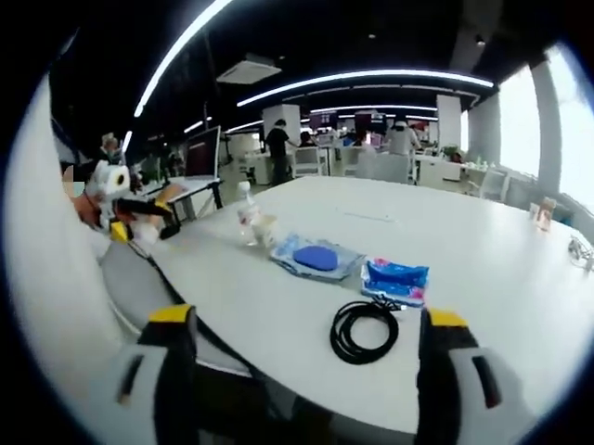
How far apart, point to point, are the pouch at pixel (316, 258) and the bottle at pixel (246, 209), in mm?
223 millimeters
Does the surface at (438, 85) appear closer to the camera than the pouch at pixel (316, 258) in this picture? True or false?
false
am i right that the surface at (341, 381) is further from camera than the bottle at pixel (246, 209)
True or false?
false
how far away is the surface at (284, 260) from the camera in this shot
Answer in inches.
17.7 inches
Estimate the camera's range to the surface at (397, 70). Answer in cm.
260.6 centimeters
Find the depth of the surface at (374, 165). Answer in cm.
144.9 centimeters
